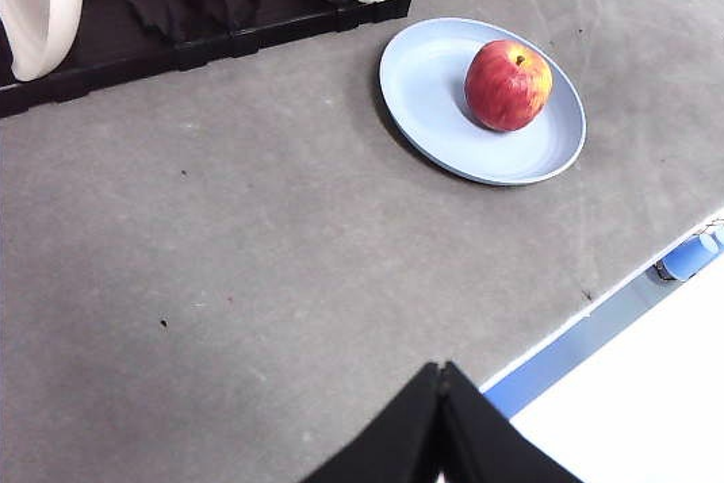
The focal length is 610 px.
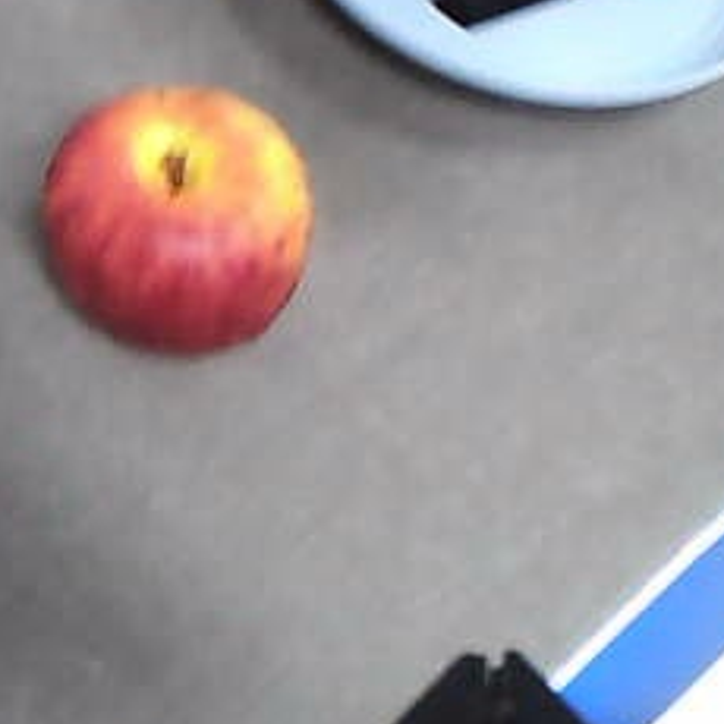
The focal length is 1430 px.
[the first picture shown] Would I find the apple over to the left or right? right
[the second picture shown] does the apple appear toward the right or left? left
